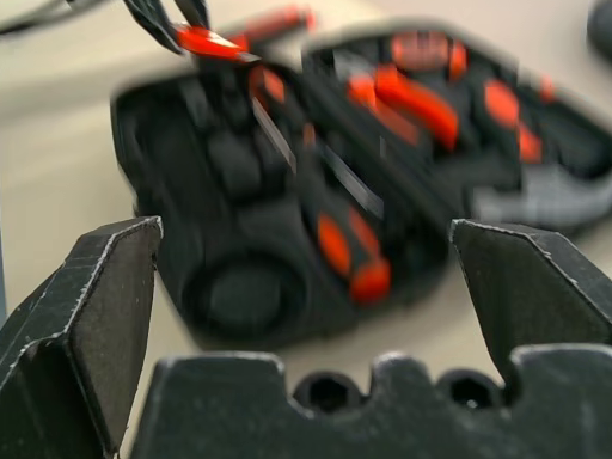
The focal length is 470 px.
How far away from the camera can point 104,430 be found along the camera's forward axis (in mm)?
65

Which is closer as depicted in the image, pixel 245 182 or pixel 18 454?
pixel 18 454

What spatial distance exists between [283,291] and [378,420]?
18.0 cm

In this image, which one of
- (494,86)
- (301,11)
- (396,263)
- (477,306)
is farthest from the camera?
(301,11)

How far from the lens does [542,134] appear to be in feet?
0.98

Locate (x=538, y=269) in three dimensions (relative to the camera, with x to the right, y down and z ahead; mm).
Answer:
(36, 6, 74)

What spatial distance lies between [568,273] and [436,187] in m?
0.20

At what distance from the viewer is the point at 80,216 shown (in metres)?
0.28

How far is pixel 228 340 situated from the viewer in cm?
20.0

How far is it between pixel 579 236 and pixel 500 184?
4.7 centimetres

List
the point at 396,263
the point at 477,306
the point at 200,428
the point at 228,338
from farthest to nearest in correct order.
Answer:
the point at 396,263 > the point at 228,338 > the point at 477,306 > the point at 200,428

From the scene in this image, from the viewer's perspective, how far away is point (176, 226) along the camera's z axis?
244mm

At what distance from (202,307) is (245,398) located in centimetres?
17.5

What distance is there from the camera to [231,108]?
1.091 feet

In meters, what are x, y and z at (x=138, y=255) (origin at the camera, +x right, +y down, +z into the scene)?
(-0.031, 0.005, 0.086)

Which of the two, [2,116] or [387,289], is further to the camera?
[2,116]

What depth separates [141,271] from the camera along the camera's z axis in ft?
0.29

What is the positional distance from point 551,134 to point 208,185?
0.709 feet

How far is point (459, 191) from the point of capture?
26.5 centimetres

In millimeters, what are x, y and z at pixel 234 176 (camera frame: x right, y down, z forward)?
(-41, -32, 276)

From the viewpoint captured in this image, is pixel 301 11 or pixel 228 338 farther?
pixel 301 11

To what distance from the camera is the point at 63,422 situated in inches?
2.38

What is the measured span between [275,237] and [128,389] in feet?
0.56
